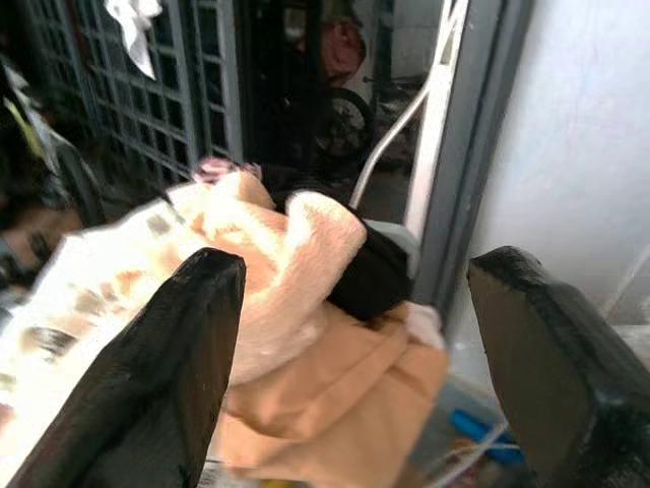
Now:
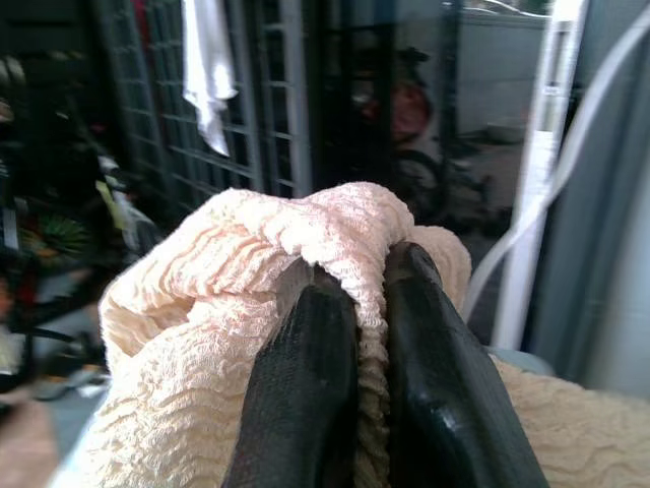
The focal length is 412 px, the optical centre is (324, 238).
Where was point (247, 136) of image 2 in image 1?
[175, 58]
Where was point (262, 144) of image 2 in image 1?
[191, 68]
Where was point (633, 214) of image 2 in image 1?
[496, 135]
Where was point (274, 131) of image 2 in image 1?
[203, 54]
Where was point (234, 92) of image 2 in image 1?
[159, 8]
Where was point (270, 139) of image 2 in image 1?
[199, 63]
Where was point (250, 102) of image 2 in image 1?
[177, 21]
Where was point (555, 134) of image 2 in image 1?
[451, 67]
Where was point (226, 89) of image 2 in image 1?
[151, 5]
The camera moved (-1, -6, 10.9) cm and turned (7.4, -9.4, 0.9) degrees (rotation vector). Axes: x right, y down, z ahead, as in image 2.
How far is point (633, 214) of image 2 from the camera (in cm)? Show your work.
Match in image 1: (496, 135)
Lens distortion: small
Corrected for the turn = (496, 135) rotated by (-7.4, 9.4, -0.9) degrees = (575, 180)
Disparity in x = 575 - 633 = -58 px
Pixels from centre = 575 - 324 = 251 px
Depth = (focal length * move right - pixels from centre * move ahead) / disparity = (412 * (-1) - 251 * 10.9) / (-58) = (-412 - 2735.9) / (-58) = -3147.9 / (-58) = 54.3 cm
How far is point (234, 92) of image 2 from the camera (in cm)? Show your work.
Match in image 1: (159, 8)
Lens distortion: small
Corrected for the turn = (159, 8) rotated by (-7.4, 9.4, -0.9) degrees = (238, 84)
Disparity in y = 84 - 92 = -8 px, too small to triangulate
Depth: about 111.6 cm
